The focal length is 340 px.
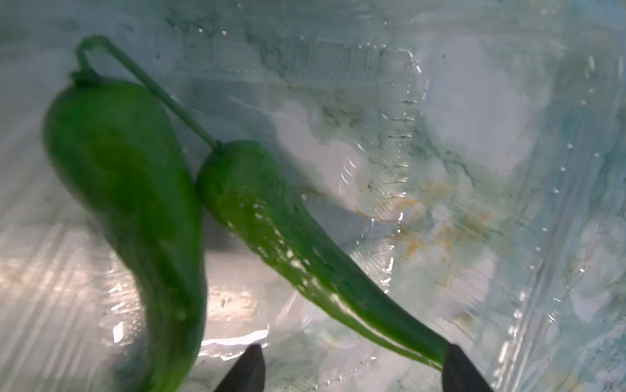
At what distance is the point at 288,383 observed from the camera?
0.152 metres

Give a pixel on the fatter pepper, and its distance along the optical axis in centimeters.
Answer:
[126,198], 7.8 centimeters

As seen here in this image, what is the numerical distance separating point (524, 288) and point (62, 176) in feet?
0.773

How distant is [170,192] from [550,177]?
187mm

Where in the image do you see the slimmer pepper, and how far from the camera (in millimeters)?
(291, 252), 98 millimeters

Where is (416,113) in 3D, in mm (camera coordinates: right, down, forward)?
(39, -29, 124)

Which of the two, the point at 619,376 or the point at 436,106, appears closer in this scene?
the point at 436,106

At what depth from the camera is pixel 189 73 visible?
0.300ft

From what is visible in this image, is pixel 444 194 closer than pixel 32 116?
No

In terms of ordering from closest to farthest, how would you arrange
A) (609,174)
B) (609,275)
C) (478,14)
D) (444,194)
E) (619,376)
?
1. (478,14)
2. (444,194)
3. (609,174)
4. (609,275)
5. (619,376)

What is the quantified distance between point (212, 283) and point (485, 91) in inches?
4.88

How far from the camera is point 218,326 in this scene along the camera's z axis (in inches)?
4.95

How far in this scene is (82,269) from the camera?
0.102 meters

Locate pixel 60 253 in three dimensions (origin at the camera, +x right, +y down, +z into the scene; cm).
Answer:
(-6.5, 1.3, 9.8)

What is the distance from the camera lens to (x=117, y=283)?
0.353 ft

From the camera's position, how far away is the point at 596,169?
0.193 m

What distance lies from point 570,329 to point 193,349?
0.303m

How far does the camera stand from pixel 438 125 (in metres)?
0.130

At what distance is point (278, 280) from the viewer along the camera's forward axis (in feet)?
0.421
